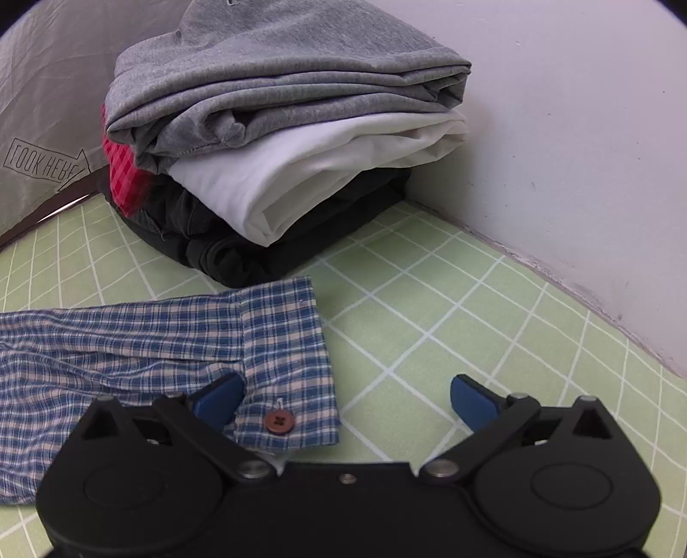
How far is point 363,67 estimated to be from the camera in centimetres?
14.1

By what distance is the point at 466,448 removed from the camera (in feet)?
0.209

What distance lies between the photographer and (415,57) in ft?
0.484

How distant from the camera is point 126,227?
25.2 centimetres

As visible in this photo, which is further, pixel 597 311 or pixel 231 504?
pixel 597 311

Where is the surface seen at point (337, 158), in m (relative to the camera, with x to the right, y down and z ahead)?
(-0.007, -0.067, 0.142)

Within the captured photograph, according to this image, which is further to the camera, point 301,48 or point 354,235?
point 354,235

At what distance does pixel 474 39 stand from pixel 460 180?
0.456 feet

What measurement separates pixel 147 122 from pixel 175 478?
136 mm

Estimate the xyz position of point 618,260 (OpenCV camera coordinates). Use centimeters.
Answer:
(22.2, -3.3, 19.9)

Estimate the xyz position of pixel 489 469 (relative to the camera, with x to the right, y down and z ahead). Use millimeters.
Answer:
(27, 34, 54)

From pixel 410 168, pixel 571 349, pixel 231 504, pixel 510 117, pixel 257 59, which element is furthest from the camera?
pixel 410 168

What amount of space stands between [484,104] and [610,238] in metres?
0.155

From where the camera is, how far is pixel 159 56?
159mm

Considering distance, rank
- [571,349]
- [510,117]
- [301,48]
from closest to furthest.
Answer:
[301,48], [571,349], [510,117]

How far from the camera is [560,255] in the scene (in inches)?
9.34

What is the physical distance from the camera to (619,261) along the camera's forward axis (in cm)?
19.8

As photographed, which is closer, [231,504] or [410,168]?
[231,504]

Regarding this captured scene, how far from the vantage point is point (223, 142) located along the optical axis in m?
0.116

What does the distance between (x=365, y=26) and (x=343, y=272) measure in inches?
6.88

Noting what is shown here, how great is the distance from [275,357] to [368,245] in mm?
129

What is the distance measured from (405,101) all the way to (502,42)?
138 mm

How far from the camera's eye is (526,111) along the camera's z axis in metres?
0.202
